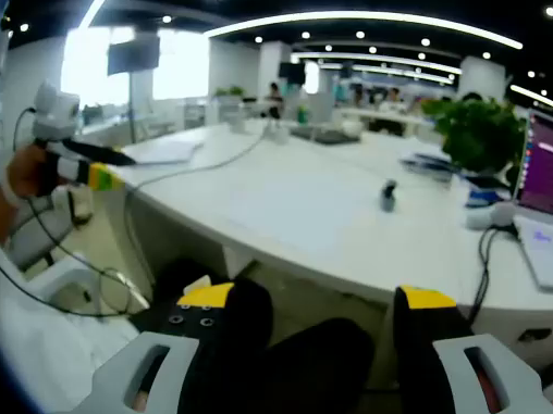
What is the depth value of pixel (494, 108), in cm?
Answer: 33.2 cm or so.
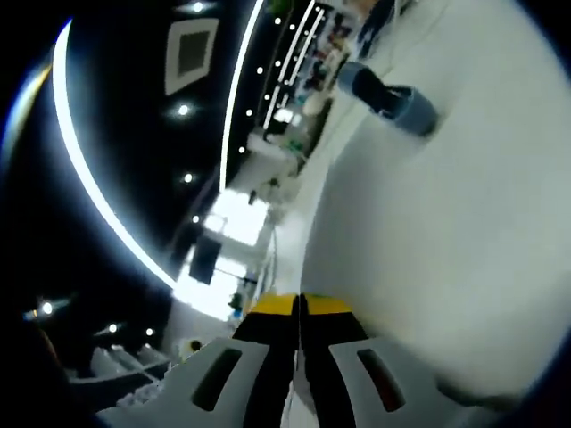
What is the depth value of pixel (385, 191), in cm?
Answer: 12.2 cm or so.
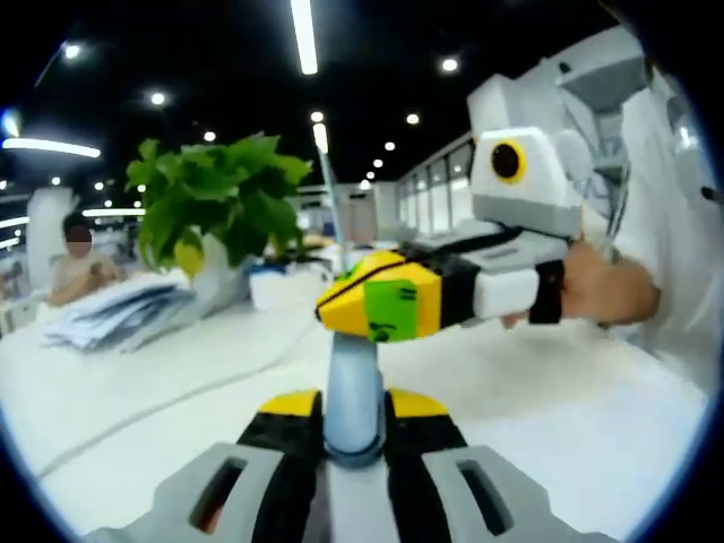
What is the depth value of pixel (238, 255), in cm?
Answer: 30.2 cm or so.
